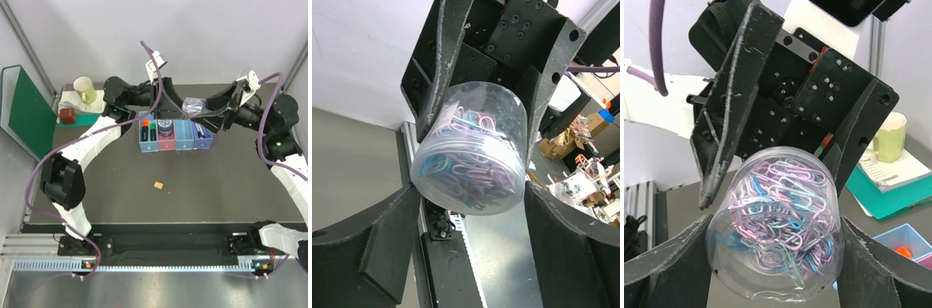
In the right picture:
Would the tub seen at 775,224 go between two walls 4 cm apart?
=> no
